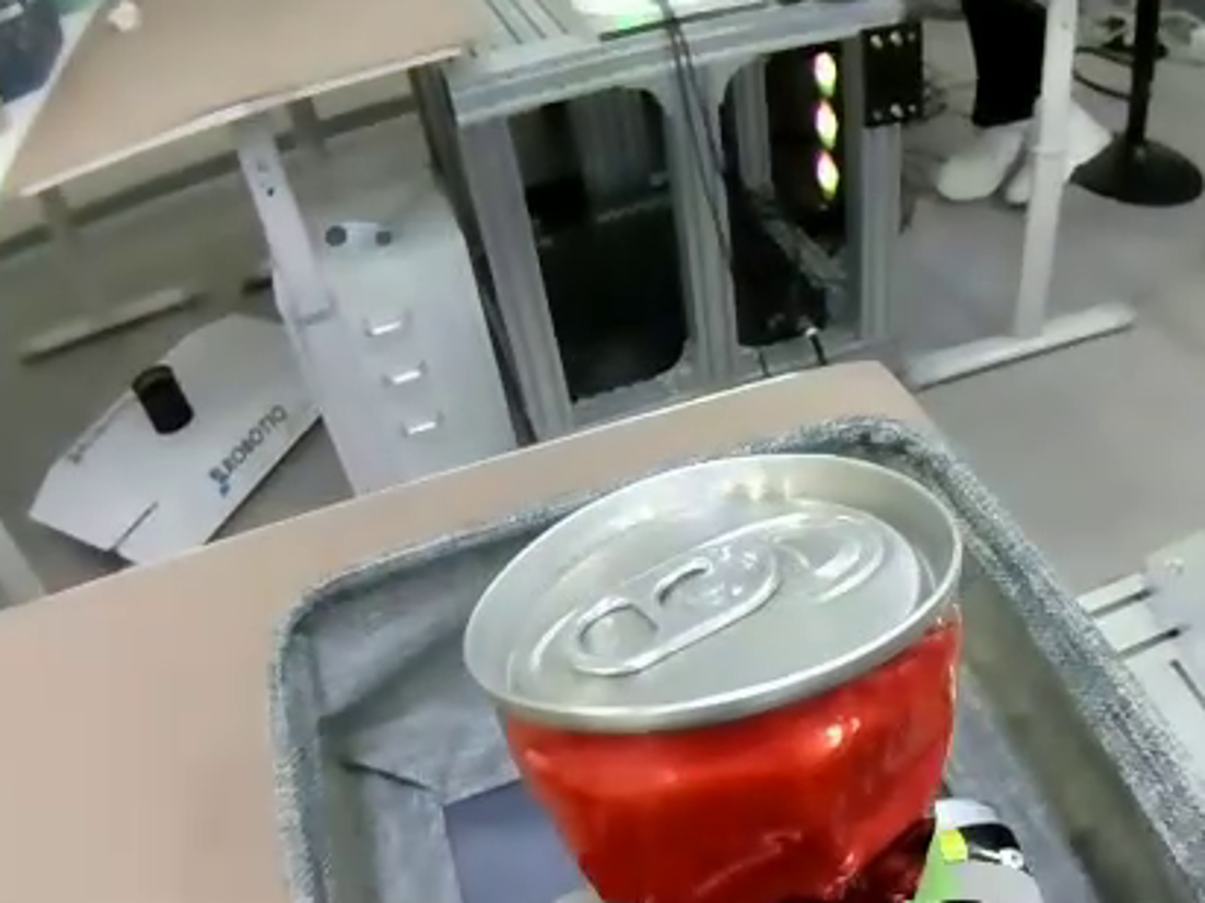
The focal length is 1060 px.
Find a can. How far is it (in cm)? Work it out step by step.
Location: (713, 664)
Endpoints: (539, 793), (958, 584)
Size in the image = sqrt((958 - 539)**2 + (793 - 584)**2) = 468 px
True size ~ 4.4 cm
Depth = focal length * true size / size in the image = 1060 * 4.4 / 468 = 10.0 cm
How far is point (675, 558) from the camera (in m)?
0.113
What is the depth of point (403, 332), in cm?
146.2
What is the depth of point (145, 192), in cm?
256.6
